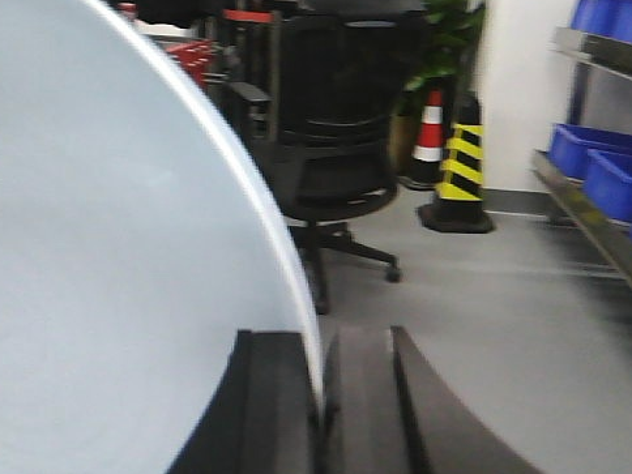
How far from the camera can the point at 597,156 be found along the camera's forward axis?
2266 millimetres

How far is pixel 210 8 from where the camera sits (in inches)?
98.93

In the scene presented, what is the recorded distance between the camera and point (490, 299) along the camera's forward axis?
90.75 inches

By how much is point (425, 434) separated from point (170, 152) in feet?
0.229

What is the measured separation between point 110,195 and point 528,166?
312.4cm

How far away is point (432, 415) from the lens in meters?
0.086

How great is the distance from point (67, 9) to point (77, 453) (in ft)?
0.316

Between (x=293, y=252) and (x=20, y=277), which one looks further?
(x=20, y=277)

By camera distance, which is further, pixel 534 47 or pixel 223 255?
pixel 534 47

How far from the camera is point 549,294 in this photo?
2.364m

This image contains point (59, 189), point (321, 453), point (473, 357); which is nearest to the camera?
point (321, 453)

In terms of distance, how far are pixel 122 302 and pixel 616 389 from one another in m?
1.952

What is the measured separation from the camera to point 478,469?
0.076 metres

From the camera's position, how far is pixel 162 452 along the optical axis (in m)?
0.144

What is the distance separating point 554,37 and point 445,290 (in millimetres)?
1268

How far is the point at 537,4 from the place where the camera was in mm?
2813

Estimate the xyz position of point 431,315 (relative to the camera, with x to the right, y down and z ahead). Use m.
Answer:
(0.384, 0.259, 2.171)

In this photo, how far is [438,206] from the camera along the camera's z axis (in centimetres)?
293.5

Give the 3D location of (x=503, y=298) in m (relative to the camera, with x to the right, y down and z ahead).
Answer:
(0.665, 0.216, 2.321)

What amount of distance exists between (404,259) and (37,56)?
98.36 inches

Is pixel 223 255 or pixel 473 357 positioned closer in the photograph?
pixel 223 255

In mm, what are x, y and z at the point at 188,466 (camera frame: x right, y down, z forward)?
(-15, 27, 78)

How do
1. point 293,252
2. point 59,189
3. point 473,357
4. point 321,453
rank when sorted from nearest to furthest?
point 321,453 → point 293,252 → point 59,189 → point 473,357
